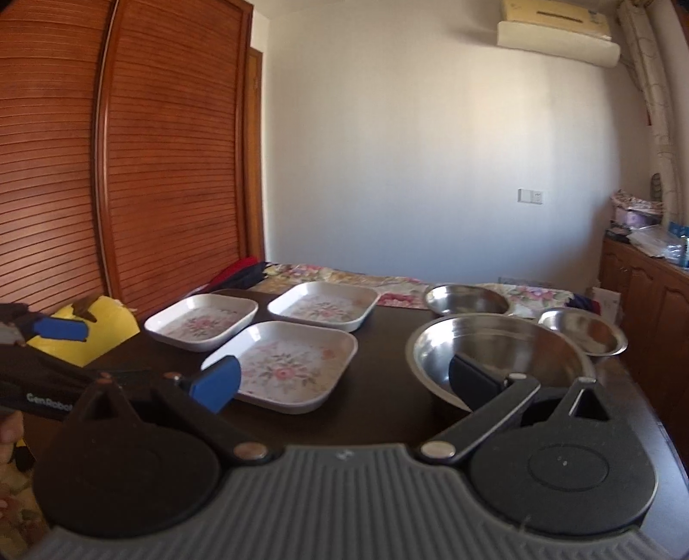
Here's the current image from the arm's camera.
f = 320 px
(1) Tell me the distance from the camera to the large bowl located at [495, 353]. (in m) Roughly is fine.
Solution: 0.3 metres
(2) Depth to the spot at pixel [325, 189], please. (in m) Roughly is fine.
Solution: 2.2 metres
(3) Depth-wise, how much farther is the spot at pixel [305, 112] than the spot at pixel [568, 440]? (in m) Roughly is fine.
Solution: 2.0 metres
